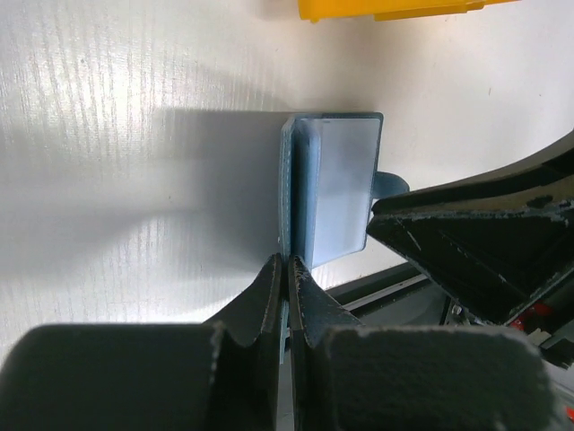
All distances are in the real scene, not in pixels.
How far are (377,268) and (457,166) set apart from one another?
0.438 feet

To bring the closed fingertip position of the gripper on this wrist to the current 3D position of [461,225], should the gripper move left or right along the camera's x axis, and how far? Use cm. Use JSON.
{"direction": "right", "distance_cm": 8.4}

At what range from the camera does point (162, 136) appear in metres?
0.153

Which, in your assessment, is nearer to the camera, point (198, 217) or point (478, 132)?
point (198, 217)

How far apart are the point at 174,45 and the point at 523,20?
350 mm

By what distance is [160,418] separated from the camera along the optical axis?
0.093ft

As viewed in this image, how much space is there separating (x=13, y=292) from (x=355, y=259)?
0.214 m

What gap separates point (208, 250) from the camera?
187mm

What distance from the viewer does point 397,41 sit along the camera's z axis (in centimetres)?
23.2

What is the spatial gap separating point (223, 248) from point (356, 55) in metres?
0.139

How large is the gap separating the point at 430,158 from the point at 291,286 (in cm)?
24.3

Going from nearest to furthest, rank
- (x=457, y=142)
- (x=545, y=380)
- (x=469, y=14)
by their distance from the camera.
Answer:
(x=545, y=380) → (x=469, y=14) → (x=457, y=142)

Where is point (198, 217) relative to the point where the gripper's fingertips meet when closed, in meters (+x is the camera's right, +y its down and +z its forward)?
(-0.044, -0.019, 0.028)

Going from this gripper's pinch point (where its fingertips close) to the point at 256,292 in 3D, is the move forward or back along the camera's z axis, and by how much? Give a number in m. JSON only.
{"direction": "back", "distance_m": 0.049}

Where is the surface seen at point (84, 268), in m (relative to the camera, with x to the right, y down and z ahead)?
(-0.088, 0.020, 0.149)

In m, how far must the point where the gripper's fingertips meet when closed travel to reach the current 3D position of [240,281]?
0.068

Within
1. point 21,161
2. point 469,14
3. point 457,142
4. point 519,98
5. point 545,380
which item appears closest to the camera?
point 545,380

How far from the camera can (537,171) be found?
0.529ft

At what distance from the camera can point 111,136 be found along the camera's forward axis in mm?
140

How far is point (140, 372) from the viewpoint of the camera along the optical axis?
0.031 m

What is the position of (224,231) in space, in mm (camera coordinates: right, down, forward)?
(-35, 5, 190)

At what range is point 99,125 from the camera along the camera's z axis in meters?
0.136

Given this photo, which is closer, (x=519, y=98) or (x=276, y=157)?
(x=276, y=157)

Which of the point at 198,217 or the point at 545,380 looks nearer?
the point at 545,380

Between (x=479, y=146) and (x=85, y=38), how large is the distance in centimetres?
35.8

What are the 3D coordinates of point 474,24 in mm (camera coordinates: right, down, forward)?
(151, -160, 283)

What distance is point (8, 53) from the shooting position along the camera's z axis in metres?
0.113
